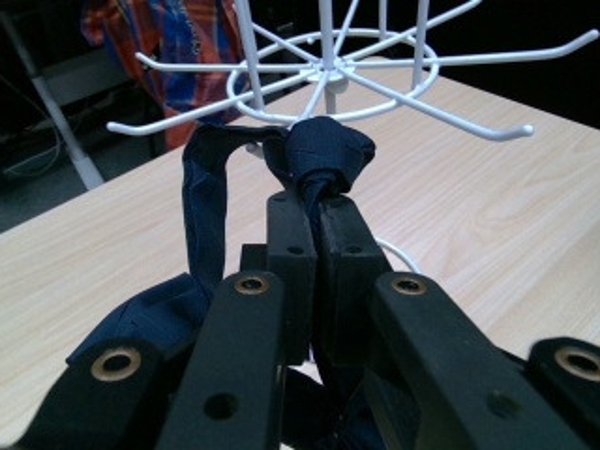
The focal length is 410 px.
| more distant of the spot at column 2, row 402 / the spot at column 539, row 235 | the spot at column 539, row 235 |
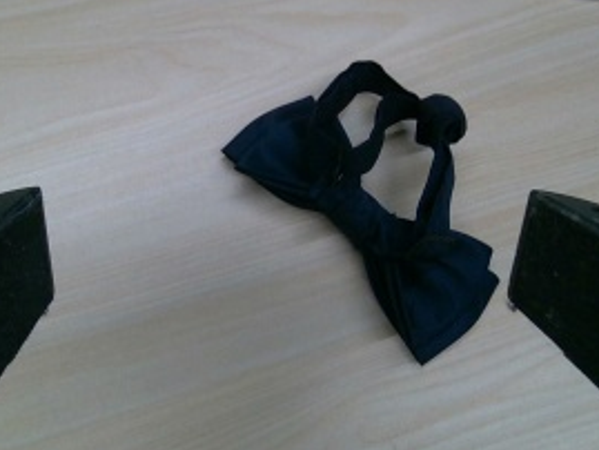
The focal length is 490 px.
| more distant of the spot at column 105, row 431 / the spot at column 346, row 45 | the spot at column 346, row 45 |
